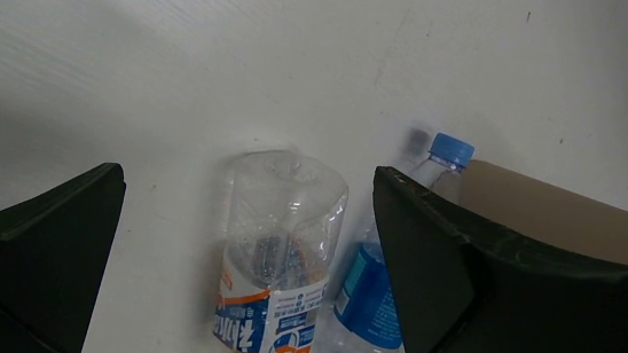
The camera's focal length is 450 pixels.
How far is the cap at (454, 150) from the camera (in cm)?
34.9
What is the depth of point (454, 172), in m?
0.370
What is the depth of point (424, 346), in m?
0.101
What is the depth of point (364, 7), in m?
0.319
